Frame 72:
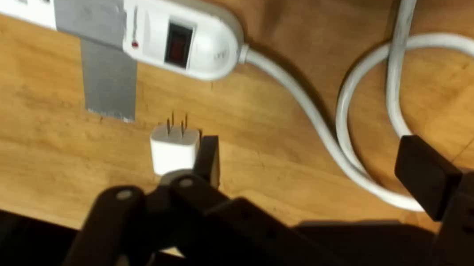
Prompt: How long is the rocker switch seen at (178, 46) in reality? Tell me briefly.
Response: around 28 millimetres

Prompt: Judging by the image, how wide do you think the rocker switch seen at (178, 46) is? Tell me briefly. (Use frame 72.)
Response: It measures about 16 millimetres.

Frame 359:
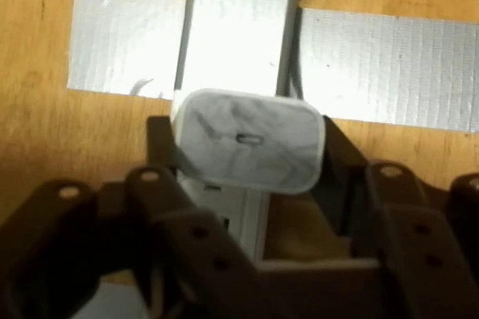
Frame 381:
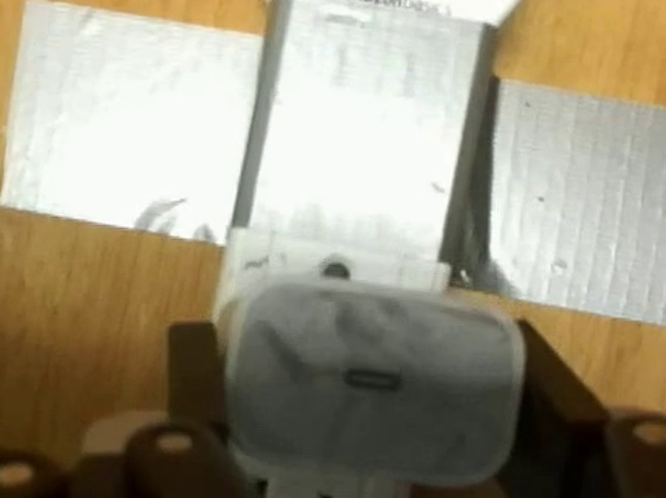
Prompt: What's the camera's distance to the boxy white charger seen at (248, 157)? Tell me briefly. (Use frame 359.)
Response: 152 millimetres from the camera.

